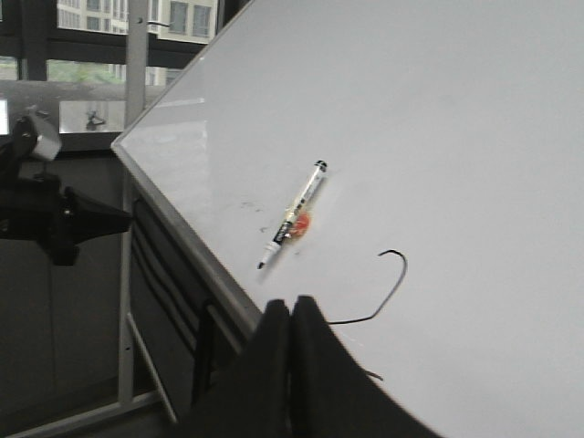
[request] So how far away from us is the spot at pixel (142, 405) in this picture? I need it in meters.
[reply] 1.344 m
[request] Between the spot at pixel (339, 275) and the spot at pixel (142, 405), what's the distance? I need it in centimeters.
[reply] 117.0 cm
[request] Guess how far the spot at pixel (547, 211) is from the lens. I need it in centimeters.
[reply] 34.5 cm
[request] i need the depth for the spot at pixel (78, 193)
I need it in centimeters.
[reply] 46.8 cm
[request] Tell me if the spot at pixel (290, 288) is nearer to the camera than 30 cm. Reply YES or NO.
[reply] NO
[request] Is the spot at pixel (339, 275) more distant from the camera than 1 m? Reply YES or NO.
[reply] NO
